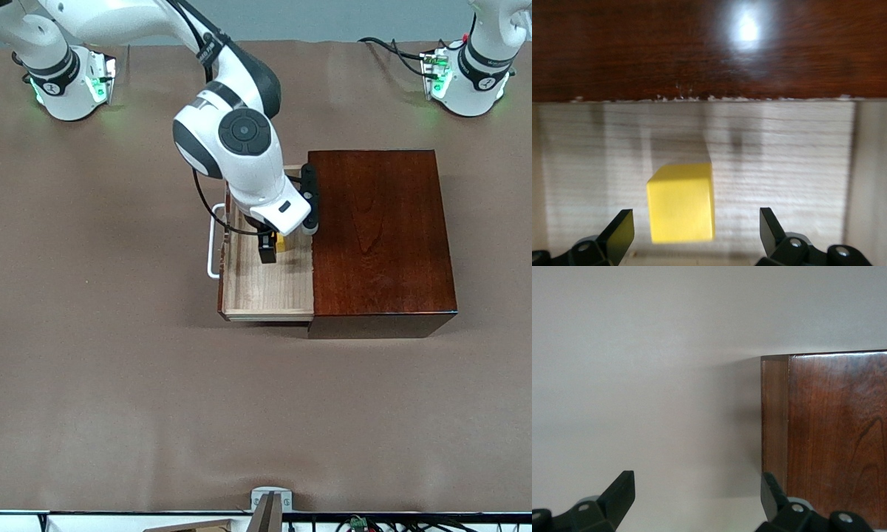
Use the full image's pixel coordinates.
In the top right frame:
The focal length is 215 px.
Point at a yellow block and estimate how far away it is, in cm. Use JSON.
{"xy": [680, 202], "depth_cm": 14.5}
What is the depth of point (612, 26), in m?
0.111
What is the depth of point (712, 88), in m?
0.111
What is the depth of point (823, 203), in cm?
20.6
